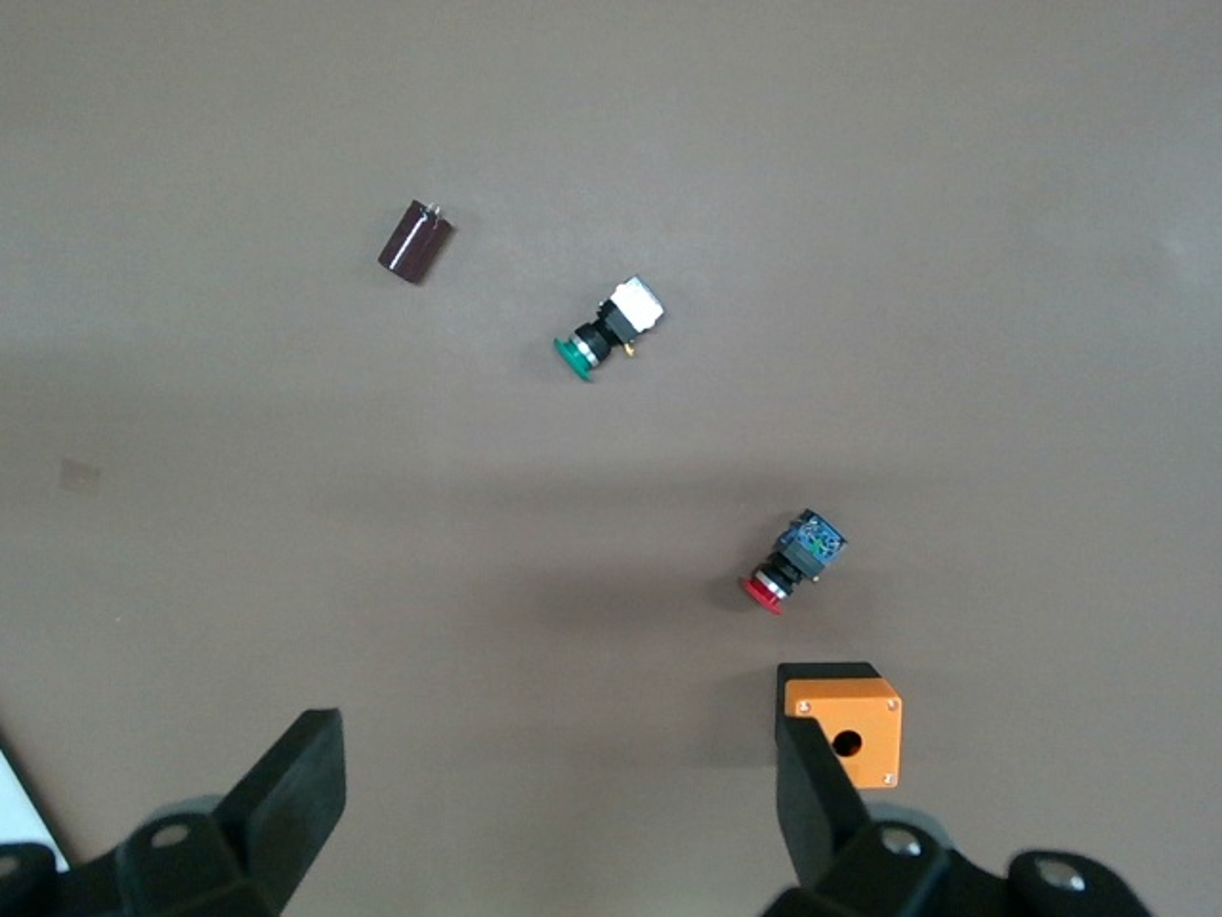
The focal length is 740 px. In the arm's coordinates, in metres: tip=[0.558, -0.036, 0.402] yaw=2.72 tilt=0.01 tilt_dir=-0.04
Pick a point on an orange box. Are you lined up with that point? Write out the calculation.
Orange box: pixel (850, 723)
Spot straight below the gripper: (599, 477)
Error right in the image ≈ 0.179 m
Error up in the image ≈ -0.174 m
Image right, in the arm's axes = (cos(yaw), sin(yaw)) = (cos(2.72), sin(2.72)) = (-0.912, 0.409)
Image up, in the arm's axes = (-sin(yaw), cos(yaw)) = (-0.409, -0.912)
Move = error right × image right + error up × image up = 0.179 × (-0.912, 0.409) + (-0.174) × (-0.409, -0.912) = (-0.092, 0.232) m
Goal = tip + move = (0.558, -0.036) + (-0.092, 0.232) = (0.466, 0.196) m
Length of the move = √((-0.092)² + 0.232²) = 0.250 m
Lined up (within 0.02 m)? 0.250 ≥ 0.02, so no
